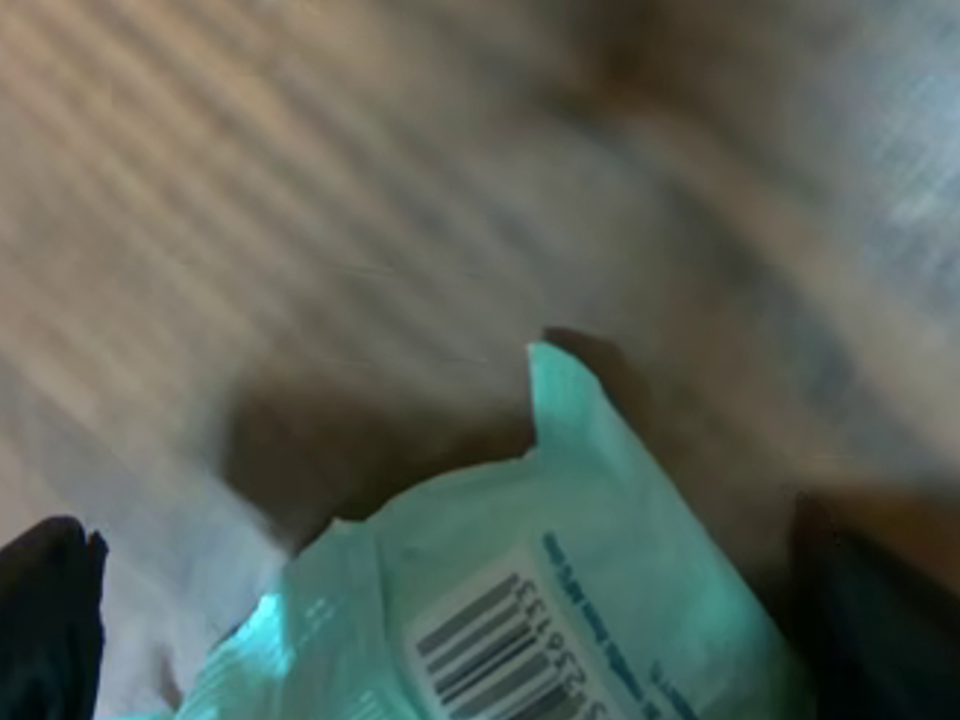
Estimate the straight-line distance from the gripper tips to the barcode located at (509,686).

1.2 centimeters

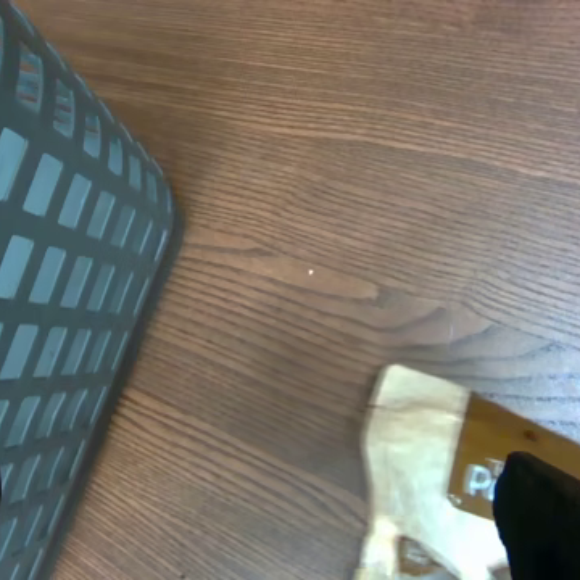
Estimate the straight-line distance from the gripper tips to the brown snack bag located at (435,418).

22.2 centimeters

